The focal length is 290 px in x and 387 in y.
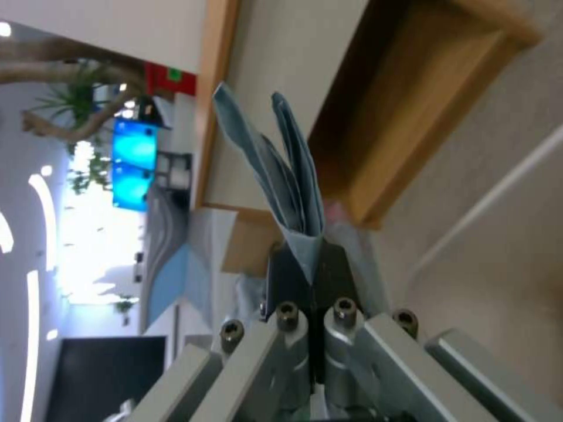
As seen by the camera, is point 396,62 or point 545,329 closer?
point 545,329

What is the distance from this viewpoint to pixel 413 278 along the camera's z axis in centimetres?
59.4

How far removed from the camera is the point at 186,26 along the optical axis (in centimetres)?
66.7

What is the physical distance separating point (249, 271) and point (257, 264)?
2.15 inches

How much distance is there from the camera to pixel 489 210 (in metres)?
0.469

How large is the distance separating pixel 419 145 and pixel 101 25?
2.314ft

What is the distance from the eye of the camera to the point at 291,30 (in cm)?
34.5

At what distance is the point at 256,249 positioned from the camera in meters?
1.260

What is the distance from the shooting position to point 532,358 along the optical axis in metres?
0.403

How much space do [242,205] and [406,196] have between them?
35.6 cm

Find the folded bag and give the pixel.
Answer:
(293,170)

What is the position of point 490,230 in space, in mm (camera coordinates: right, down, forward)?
(339, 24, 467)

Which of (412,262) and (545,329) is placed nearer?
(545,329)

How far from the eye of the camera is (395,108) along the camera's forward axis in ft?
1.903

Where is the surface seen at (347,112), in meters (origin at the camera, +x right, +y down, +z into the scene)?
(0.163, -0.189, 0.733)

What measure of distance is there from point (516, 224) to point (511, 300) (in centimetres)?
8.8

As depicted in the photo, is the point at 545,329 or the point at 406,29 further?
the point at 406,29

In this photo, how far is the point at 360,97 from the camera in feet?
2.253
